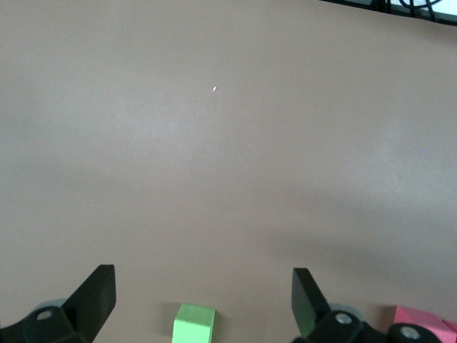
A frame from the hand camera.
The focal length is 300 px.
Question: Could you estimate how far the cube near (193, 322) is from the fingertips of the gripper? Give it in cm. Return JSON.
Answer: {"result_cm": 37}

